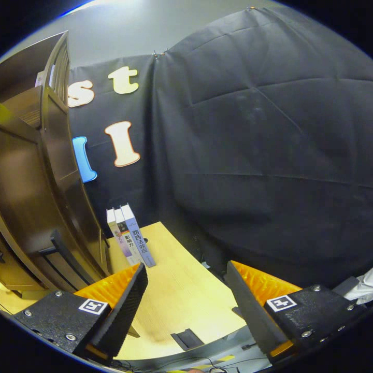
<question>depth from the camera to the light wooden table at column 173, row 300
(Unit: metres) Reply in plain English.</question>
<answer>In this image, the depth of the light wooden table at column 173, row 300 is roughly 0.394 m.</answer>
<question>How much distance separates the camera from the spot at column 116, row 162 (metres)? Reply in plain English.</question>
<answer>Measured from the camera, the spot at column 116, row 162 is 0.974 m away.</answer>
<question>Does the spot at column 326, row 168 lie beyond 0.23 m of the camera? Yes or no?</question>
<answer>yes</answer>
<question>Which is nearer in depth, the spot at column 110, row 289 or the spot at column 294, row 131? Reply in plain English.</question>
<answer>Weighing the spot at column 110, row 289 against the spot at column 294, row 131 for camera distance, the nearer is the spot at column 110, row 289.</answer>
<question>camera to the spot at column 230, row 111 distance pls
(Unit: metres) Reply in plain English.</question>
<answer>Measured from the camera, the spot at column 230, row 111 is 0.608 m away.</answer>
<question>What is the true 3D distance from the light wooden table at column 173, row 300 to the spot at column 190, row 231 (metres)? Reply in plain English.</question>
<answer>The light wooden table at column 173, row 300 and the spot at column 190, row 231 are 0.756 m apart.</answer>
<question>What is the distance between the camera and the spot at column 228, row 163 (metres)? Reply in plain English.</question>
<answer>The camera's distance to the spot at column 228, row 163 comes out to 0.691 m.</answer>
